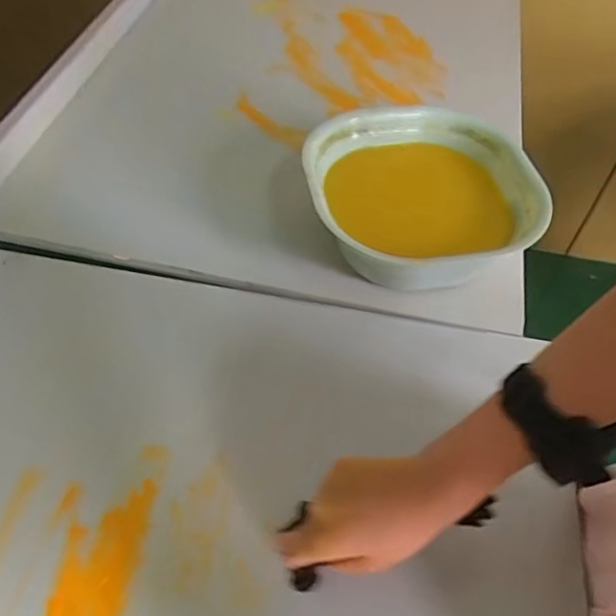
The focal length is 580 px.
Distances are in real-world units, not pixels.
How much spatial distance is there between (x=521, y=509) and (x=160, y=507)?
0.283m

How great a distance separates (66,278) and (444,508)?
0.446 meters

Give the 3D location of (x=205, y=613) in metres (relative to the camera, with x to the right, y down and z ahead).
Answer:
(-0.075, 0.224, 0.420)

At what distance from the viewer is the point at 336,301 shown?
59.6 cm

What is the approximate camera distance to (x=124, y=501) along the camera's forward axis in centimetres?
46.4

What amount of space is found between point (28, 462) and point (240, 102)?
550mm

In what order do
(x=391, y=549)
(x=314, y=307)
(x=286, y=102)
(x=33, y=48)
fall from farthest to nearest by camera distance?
(x=33, y=48) > (x=286, y=102) > (x=314, y=307) > (x=391, y=549)

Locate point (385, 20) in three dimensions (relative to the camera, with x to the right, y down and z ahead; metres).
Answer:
(0.131, -0.487, 0.977)

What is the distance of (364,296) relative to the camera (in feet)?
1.959

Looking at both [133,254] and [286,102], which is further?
[286,102]

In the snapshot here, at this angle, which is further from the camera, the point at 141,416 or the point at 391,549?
the point at 141,416

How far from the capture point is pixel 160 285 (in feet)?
1.961

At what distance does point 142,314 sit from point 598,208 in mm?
1418

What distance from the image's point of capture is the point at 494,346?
1.871 feet

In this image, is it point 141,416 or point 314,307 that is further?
point 314,307

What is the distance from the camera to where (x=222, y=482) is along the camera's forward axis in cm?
48.0

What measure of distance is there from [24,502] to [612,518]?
454mm

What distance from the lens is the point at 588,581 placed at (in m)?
0.433

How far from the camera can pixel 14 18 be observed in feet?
4.945

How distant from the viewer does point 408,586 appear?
1.396 ft

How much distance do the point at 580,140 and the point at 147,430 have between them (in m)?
1.339

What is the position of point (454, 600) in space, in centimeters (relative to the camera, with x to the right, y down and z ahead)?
(10.8, 21.6, 42.1)

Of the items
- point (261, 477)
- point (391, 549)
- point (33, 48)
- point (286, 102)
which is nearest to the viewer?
point (391, 549)
